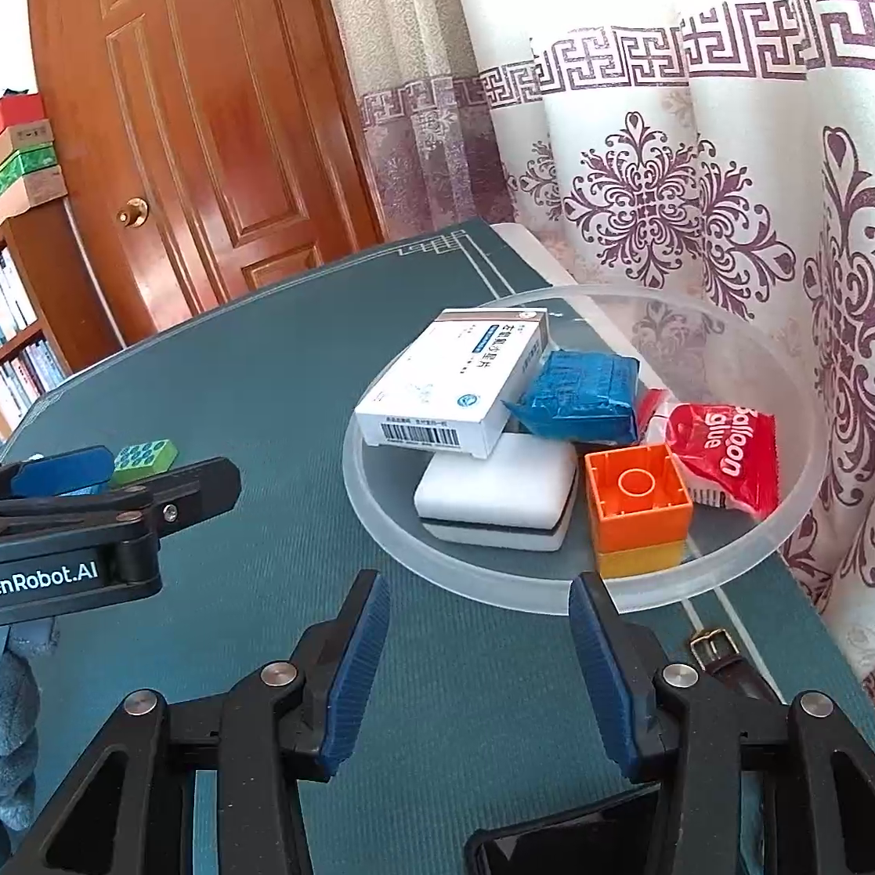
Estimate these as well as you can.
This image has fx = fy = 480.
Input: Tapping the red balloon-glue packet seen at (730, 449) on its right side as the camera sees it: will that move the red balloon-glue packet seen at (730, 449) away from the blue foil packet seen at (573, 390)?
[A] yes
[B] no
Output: B
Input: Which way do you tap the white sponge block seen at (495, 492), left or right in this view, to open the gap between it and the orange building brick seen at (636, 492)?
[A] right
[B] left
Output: B
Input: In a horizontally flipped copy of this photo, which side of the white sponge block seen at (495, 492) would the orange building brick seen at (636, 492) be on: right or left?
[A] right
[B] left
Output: B
